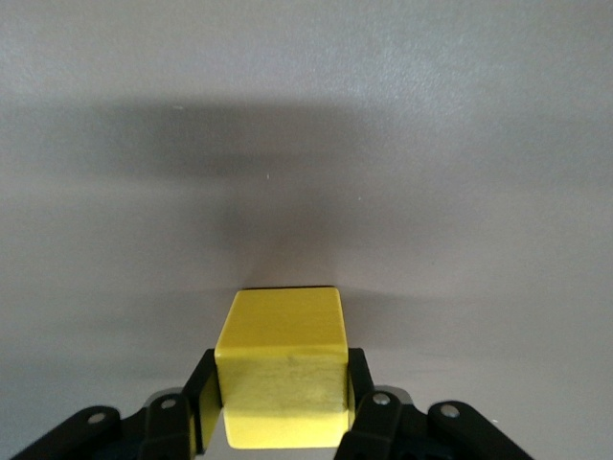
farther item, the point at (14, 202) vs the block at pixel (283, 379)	point at (14, 202)
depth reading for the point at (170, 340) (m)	0.190
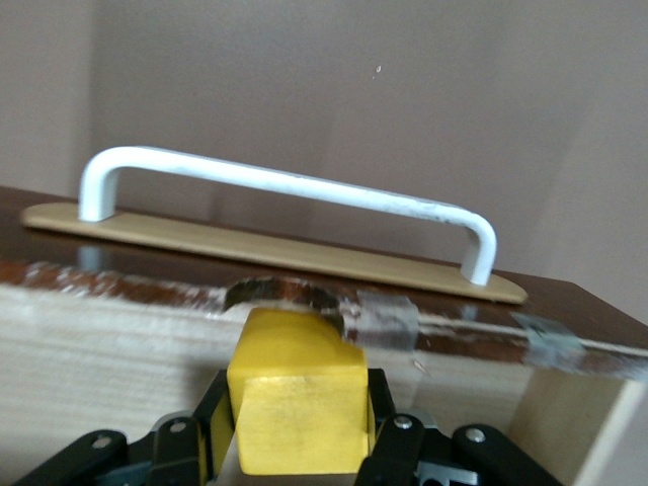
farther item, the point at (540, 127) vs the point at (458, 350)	point at (540, 127)
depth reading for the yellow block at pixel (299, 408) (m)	0.139
